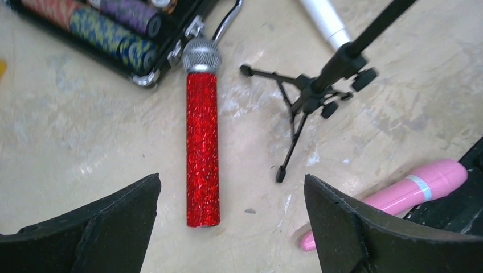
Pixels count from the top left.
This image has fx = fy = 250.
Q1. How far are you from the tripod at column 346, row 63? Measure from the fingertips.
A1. Close to 123 millimetres.

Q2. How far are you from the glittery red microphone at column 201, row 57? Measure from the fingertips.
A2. Close to 197 millimetres.

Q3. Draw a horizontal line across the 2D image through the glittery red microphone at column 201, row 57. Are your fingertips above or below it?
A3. The fingertips appear below the glittery red microphone at column 201, row 57 in the 2D image.

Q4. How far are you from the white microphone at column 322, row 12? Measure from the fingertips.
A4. Close to 315 millimetres.

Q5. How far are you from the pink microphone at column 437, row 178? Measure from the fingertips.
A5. Close to 296 millimetres.

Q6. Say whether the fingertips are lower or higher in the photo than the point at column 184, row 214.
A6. In the photo, the fingertips appear higher than the point at column 184, row 214.

